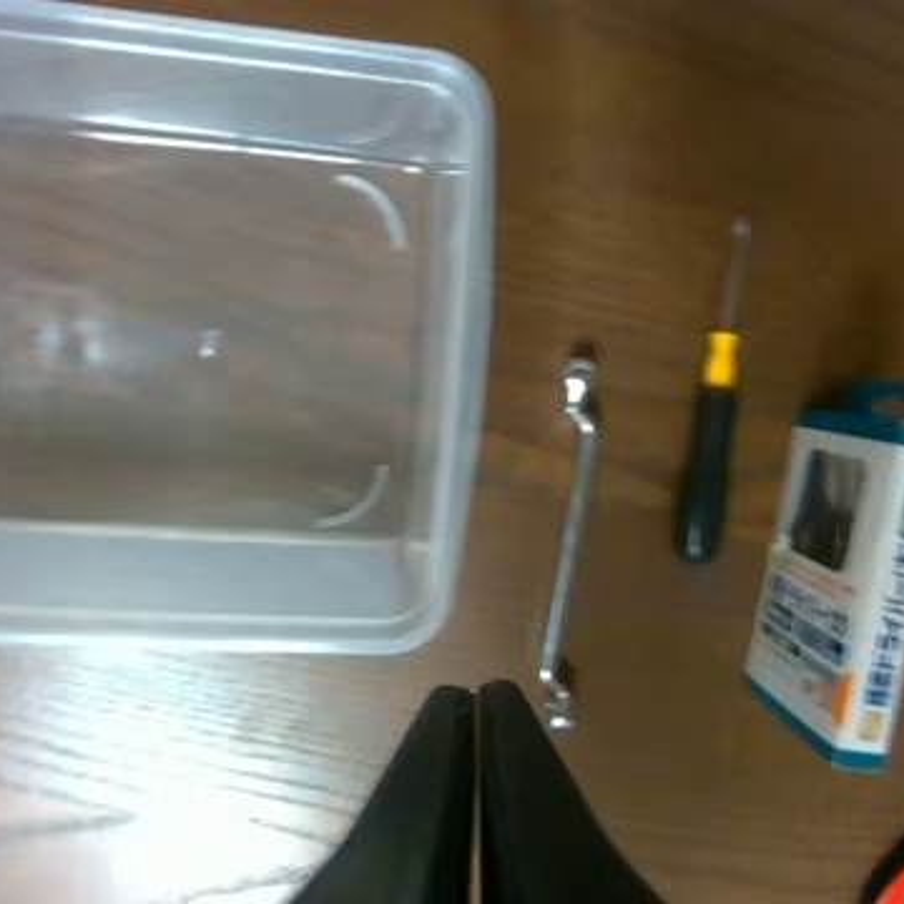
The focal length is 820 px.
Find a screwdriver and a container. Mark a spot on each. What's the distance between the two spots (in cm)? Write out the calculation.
Screwdriver: pixel (701, 498), depth: about 34.8 cm
Container: pixel (81, 239), depth: about 32.9 cm
Gap in the image plane: about 27.8 cm
Depth gap = 34.8 - 32.9 = 1.9 cm
Total distance = sqrt(gap in the image plane^2 + depth gap^2) = sqrt(27.8^2 + 1.9^2) = 27.9 cm
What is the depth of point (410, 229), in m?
0.342
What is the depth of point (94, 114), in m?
0.324
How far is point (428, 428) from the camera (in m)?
0.351
